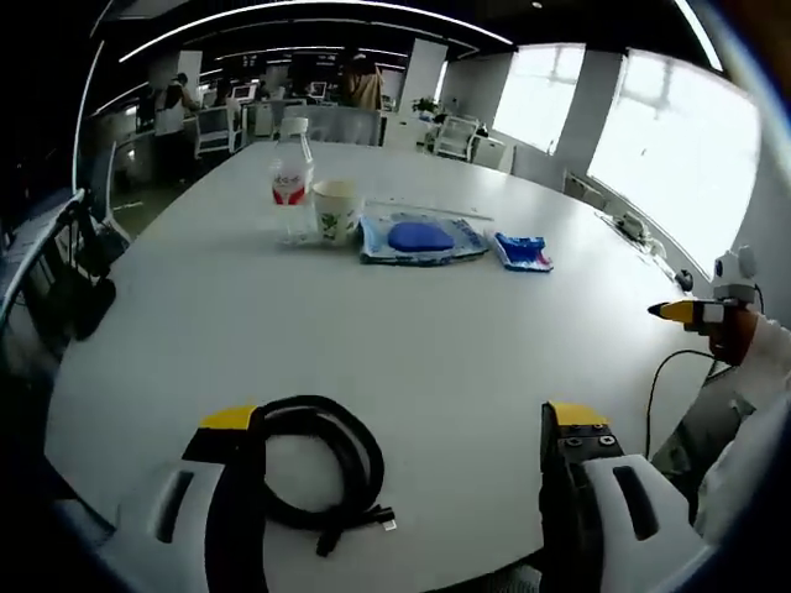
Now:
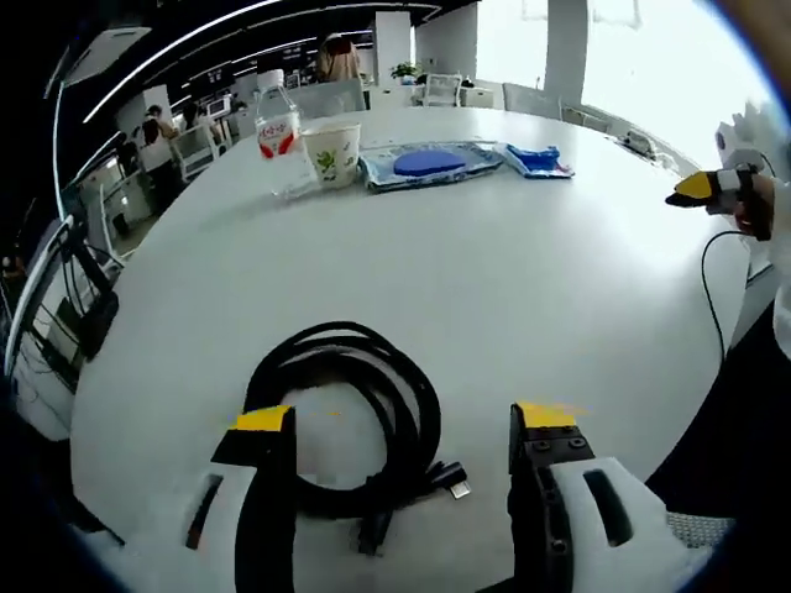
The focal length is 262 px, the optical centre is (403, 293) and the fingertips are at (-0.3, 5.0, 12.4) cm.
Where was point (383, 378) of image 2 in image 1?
[346, 439]
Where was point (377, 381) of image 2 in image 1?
[341, 439]
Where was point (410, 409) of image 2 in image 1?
[363, 464]
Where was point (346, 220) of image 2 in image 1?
[336, 287]
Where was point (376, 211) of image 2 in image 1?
[363, 283]
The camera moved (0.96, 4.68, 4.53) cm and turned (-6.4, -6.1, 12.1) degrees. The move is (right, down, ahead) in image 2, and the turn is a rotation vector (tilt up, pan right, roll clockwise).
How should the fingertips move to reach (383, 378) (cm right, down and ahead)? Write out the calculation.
Same point in image 1: (346, 439)
Lens distortion: too large to triangulate
Estimated depth ≈ 13.5 cm
Right of the camera = (x − centre x) × depth ÷ focal length = (383 − 403) × 13.5 ÷ 262 = -1.0 cm
Down from the camera = (y − centre y) × depth ÷ focal length = (378 − 293) × 13.5 ÷ 262 = 4.4 cm
From the fingertips = (right, down, depth) − fingertips = (-1.0, 4.4, 13.5) − (-0.3, 5.0, 12.4) = (-0.7, -0.6, 1.1) cm
Between the fingers? maybe
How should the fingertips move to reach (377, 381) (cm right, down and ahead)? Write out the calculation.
Same point in image 1: (341, 439)
Lens distortion: too large to triangulate
Estimated depth ≈ 13.7 cm
Right of the camera ≈ -1.4 cm
Down from the camera ≈ 4.8 cm
From the fingertips = (right, down, depth) − fingertips = (-1.4, 4.8, 13.7) − (-0.3, 5.0, 12.4) = (-1.1, -0.2, 1.3) cm
Between the fingers? maybe
